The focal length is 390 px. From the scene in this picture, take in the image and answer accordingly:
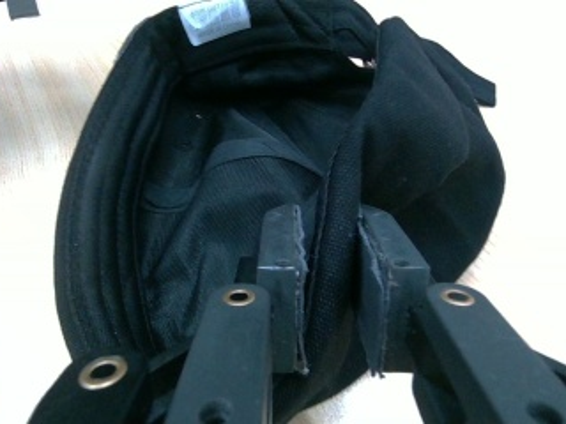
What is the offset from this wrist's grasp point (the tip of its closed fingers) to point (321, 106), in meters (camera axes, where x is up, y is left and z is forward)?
(0.059, -0.008, 0.078)

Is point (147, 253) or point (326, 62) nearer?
point (147, 253)

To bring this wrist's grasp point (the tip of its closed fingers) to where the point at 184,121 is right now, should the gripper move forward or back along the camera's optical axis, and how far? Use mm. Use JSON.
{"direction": "forward", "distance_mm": 70}

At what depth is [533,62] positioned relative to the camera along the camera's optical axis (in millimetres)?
262

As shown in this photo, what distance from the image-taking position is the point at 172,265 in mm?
134

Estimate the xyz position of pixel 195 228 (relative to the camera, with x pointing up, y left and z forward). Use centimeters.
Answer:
(-0.6, 3.1, 13.8)

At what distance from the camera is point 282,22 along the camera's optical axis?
0.175 meters

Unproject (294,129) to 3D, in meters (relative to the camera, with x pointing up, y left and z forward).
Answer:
(0.040, -0.006, 0.185)

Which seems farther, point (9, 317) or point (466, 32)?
point (466, 32)

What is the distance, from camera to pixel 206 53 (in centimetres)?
17.5

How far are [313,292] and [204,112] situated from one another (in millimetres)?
128

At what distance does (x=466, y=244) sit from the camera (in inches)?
6.02

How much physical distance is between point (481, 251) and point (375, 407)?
3.48 inches

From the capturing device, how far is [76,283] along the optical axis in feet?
0.356

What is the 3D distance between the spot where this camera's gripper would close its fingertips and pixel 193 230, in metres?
0.050

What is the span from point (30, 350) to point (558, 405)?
157 mm

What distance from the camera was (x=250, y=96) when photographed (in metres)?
0.188

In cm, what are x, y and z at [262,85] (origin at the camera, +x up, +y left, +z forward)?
(6.1, 1.0, 18.6)

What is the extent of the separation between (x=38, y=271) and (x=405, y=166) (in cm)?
14.8

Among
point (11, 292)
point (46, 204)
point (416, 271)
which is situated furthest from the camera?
point (46, 204)

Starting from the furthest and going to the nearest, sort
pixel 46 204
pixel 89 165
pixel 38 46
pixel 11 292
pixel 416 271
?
pixel 38 46 → pixel 46 204 → pixel 11 292 → pixel 89 165 → pixel 416 271

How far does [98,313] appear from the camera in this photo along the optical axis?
0.107 m

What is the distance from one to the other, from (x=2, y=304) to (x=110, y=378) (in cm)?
12.8

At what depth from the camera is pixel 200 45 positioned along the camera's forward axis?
17.3 centimetres

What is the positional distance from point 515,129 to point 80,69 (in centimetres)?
27.1

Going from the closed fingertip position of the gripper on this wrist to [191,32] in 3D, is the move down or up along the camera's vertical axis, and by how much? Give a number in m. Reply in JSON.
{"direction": "up", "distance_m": 0.086}

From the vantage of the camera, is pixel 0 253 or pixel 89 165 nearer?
pixel 89 165
